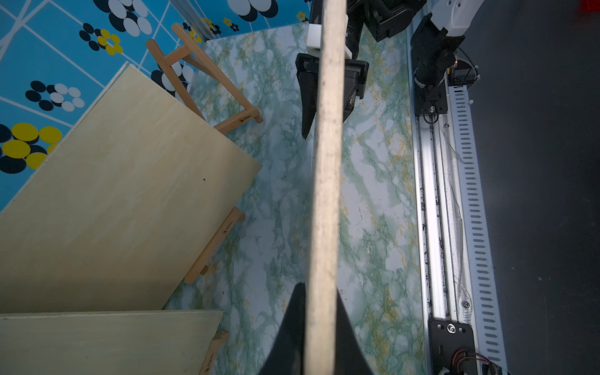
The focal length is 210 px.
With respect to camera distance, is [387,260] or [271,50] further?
[271,50]

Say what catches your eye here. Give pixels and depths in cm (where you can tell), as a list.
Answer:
- bare wooden easel [201, 74]
- ledge [214, 245]: 51.6 cm

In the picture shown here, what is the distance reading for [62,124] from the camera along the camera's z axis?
46.5cm

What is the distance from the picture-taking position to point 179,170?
426 mm

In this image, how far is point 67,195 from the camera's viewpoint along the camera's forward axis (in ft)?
1.117

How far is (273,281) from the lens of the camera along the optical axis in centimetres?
49.1

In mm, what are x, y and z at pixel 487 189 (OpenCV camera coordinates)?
(366, 27, 433)

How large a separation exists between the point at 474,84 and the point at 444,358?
1.788ft

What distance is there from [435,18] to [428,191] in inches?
12.43

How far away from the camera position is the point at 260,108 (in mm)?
642

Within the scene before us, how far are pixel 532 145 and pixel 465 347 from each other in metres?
0.396

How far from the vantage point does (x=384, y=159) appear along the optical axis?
0.502 m

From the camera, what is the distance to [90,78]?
1.665 feet

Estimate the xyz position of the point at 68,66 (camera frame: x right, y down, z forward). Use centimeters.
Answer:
(-54.4, -23.0, 47.1)

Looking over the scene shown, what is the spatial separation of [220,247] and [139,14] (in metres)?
0.670

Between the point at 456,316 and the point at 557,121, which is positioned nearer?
the point at 456,316

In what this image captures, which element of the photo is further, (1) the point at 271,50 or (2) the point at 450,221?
(1) the point at 271,50

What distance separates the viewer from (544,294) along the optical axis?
0.369 meters
